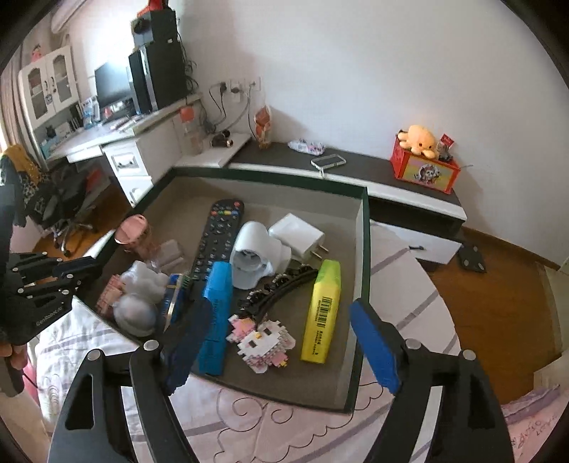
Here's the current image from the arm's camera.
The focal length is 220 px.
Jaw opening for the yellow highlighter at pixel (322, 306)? 27 mm
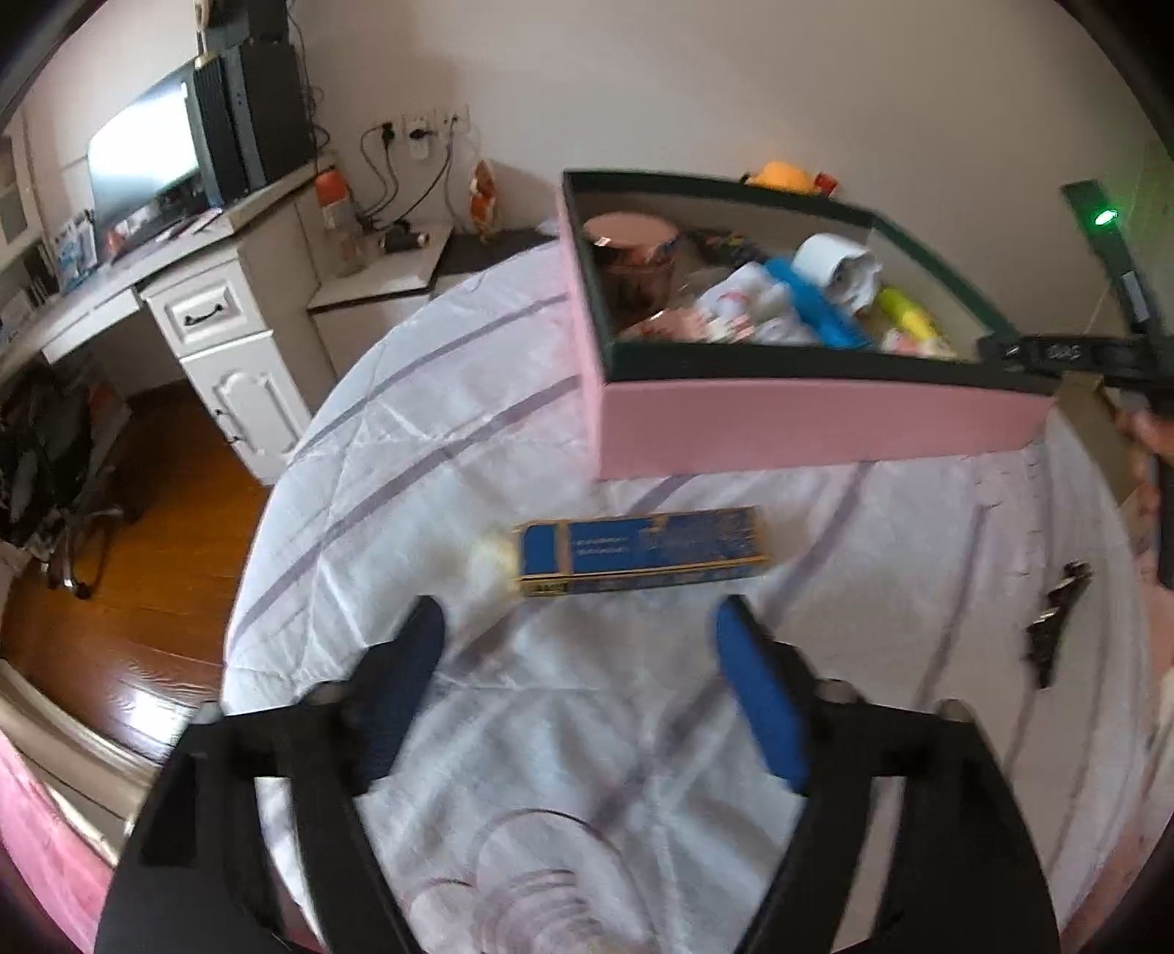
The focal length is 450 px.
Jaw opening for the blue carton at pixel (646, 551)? 22 mm
